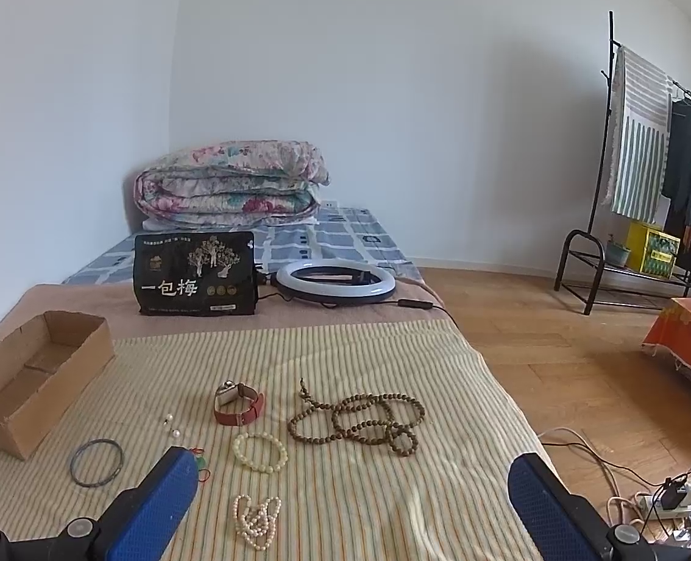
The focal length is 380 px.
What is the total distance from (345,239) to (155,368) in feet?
2.913

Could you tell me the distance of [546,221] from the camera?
2007 mm

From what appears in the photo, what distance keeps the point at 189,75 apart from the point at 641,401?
7.750 feet

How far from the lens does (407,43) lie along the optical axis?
5.270 feet

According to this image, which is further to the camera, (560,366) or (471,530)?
(560,366)

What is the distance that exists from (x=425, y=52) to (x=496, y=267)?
4.207 ft

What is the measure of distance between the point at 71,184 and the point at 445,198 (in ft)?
5.568

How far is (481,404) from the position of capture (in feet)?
1.487

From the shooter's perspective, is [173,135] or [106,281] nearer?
[106,281]

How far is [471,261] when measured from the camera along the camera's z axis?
2.075 meters

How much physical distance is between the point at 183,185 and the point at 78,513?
1.252 m

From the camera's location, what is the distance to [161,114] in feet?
5.013

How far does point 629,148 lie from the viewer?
1.451 m

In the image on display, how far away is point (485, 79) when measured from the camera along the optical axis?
66.63 inches

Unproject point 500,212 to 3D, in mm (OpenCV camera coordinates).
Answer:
(865, -408, 1974)

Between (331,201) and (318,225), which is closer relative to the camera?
(318,225)

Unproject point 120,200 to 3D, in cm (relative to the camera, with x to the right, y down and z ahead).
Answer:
(-84.5, -33.5, 122.2)

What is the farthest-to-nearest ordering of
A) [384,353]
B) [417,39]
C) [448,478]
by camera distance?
[417,39] → [384,353] → [448,478]

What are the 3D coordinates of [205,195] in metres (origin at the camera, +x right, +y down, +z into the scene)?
(-0.527, -0.337, 1.333)

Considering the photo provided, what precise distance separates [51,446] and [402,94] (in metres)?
1.898

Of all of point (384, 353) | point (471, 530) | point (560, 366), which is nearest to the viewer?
point (471, 530)

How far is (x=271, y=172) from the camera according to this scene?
4.308 ft

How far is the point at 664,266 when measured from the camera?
1648mm
